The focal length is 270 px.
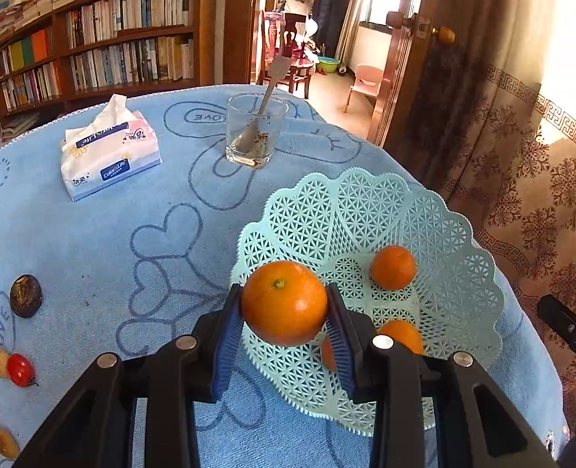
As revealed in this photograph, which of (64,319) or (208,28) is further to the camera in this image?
(208,28)

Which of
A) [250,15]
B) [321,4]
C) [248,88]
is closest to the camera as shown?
[248,88]

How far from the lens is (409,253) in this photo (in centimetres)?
21.5

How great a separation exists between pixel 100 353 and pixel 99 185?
7.64 inches

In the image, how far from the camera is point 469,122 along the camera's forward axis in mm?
644

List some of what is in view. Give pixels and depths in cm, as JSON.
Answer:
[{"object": "blue tablecloth", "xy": [119, 239], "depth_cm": 22.8}, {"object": "pale green lattice basket", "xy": [455, 239], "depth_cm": 21.9}]

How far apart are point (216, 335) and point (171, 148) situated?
323mm

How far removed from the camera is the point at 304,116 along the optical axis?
1.373 ft

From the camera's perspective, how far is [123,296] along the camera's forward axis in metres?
0.195

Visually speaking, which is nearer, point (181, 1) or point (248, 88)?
point (248, 88)

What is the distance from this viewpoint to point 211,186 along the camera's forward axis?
288mm

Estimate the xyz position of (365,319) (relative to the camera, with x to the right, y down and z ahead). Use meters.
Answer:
(0.027, 0.030, 0.089)

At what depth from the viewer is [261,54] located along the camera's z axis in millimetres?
2243

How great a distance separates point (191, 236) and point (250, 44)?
1.258m

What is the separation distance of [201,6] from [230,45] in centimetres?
32.9

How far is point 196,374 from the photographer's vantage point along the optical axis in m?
0.065

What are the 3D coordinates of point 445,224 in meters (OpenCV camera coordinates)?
(0.148, -0.007, 0.225)

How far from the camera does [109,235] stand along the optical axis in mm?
228
